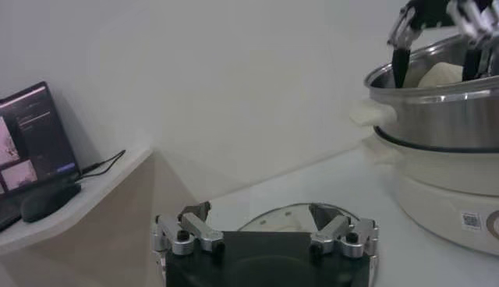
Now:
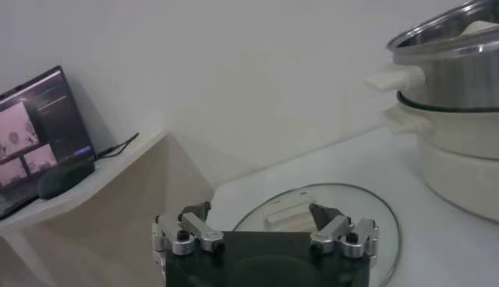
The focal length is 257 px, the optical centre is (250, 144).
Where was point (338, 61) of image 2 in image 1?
[321, 85]
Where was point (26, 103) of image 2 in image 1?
[7, 118]
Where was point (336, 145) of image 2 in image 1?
[318, 164]
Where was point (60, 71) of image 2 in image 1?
[45, 87]
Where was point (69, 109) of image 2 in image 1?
[52, 125]
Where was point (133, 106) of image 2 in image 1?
[120, 123]
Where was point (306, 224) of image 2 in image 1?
hidden
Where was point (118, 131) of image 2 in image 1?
[104, 148]
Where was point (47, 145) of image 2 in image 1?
[28, 161]
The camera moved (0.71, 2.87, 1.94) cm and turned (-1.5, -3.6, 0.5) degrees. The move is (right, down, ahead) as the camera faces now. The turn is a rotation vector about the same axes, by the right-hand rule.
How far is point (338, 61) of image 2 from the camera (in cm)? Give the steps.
Same point in image 1: (321, 85)
Lens distortion: small
Corrected for the turn = (321, 85) rotated by (1.5, 3.6, -0.5) degrees = (339, 76)
Disparity in y = 76 - 61 = 15 px
Pixels from centre = 76 - 144 = -68 px
Depth = (focal length × move down - pixels from centre × move ahead) / disparity = (257 × 2.87 - (-68) × 1.94) / 15 = (737.59 - (-131.92)) / 15 = 869.51 / 15 = 58.0 cm
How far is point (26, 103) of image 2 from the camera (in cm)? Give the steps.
Same point in image 1: (7, 118)
Lens distortion: small
Corrected for the turn = (7, 118) rotated by (1.5, 3.6, -0.5) degrees = (35, 115)
Disparity in y = 115 - 103 = 12 px
Pixels from centre = 115 - 144 = -29 px
Depth = (focal length × move down - pixels from centre × move ahead) / disparity = (257 × 2.87 - (-29) × 1.94) / 12 = (737.59 - (-56.26)) / 12 = 793.85 / 12 = 66.2 cm
